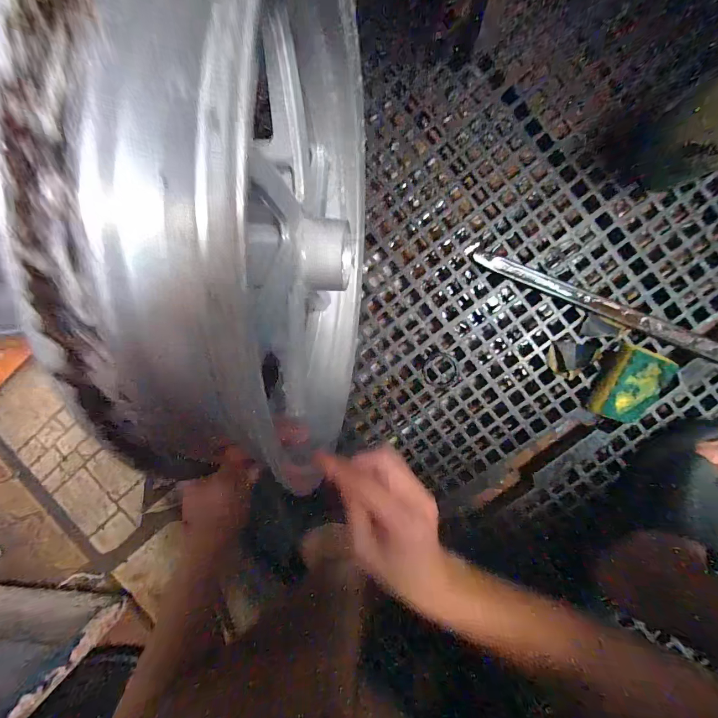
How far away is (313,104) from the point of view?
33.6 cm

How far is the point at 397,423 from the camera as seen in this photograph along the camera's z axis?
0.52m

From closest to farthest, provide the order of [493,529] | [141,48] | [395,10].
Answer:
[141,48]
[395,10]
[493,529]

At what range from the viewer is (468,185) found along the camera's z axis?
0.47 metres

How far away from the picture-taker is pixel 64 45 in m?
0.13

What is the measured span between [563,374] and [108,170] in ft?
1.69

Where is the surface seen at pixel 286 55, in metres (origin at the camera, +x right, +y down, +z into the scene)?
(-0.051, -0.212, 0.244)

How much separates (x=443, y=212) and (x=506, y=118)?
0.449 ft

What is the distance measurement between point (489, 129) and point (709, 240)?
31.4 centimetres

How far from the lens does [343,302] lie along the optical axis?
0.47 meters

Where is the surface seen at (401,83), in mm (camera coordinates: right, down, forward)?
(56, -359, 458)

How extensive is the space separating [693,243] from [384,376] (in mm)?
435

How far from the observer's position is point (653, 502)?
17.73 inches

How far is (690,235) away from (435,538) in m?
0.50

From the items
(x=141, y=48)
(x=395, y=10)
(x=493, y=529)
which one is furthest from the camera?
(x=493, y=529)

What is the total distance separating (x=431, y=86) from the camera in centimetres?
45.8

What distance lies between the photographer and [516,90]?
44.6cm

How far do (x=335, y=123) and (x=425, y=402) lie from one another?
361 mm

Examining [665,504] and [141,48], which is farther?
[665,504]

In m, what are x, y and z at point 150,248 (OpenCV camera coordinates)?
(-0.089, -0.047, 0.149)

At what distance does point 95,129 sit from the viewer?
0.13 meters

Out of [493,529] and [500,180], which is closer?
[500,180]

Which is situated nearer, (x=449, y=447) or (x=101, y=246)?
(x=101, y=246)
